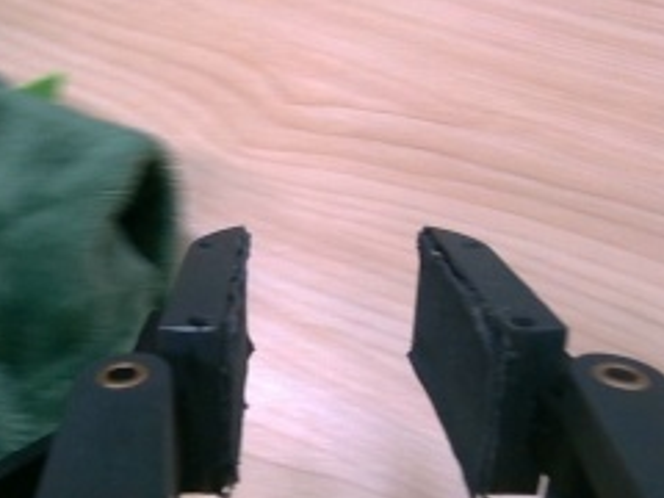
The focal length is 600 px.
From where the camera is, is the spot at pixel column 361, row 183 the more distant one compared to the spot at pixel column 48, row 103? -> yes
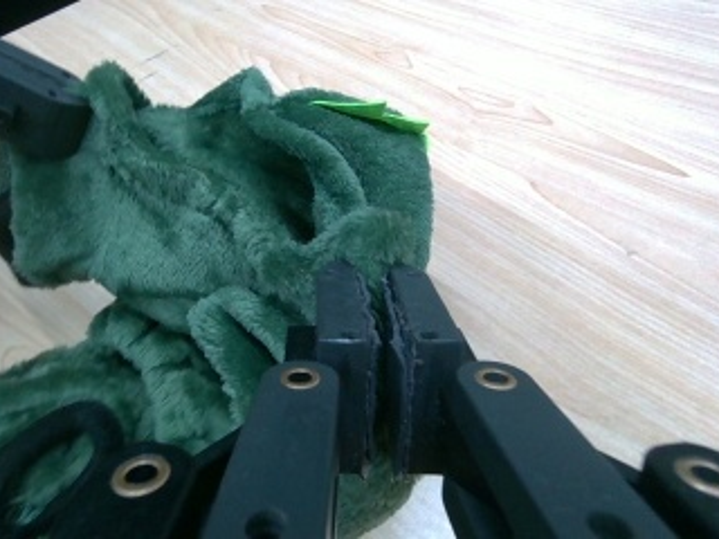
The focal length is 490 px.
From where the camera is, is the spot at pixel column 61, row 371 the more distant one compared to the spot at pixel column 454, row 293? -> no
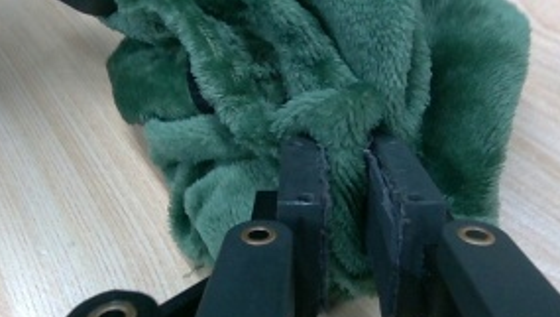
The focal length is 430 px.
From where the camera is, is the spot at pixel column 291, row 28 the more distant one compared to the spot at pixel column 44, row 162? -> no
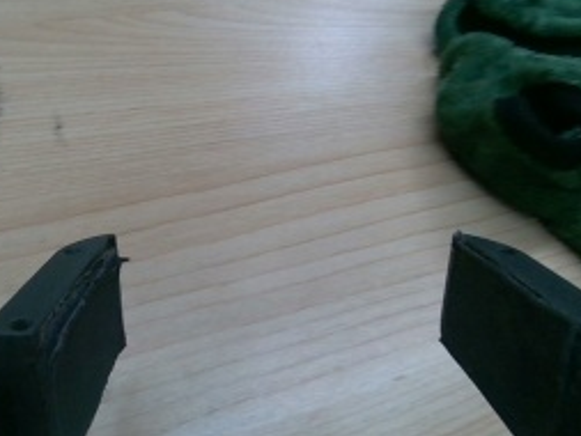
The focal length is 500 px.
From where the camera is, is the spot at pixel column 552, row 65 the more distant one compared to the spot at pixel column 102, row 203? -> yes
